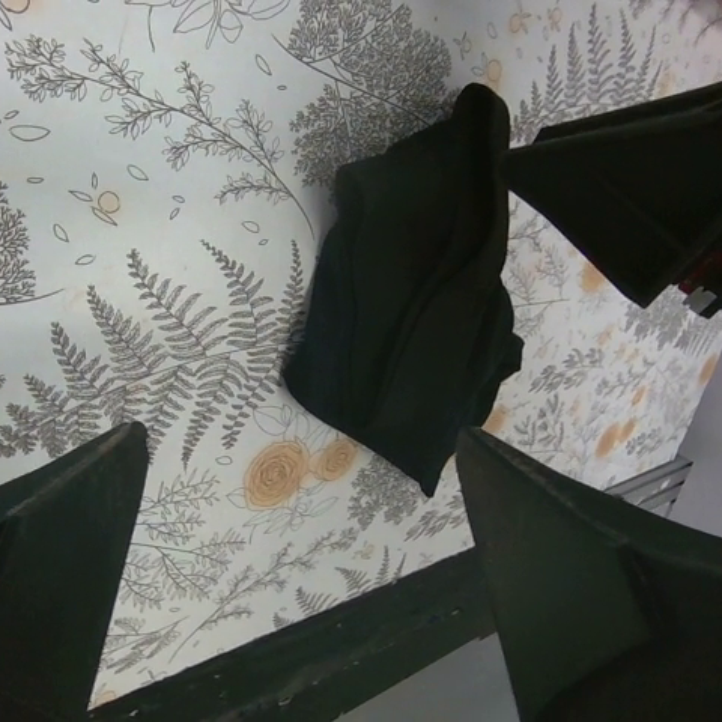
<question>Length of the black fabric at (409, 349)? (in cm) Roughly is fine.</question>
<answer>18</answer>
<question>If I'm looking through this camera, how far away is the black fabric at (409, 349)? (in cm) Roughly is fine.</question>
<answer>29</answer>
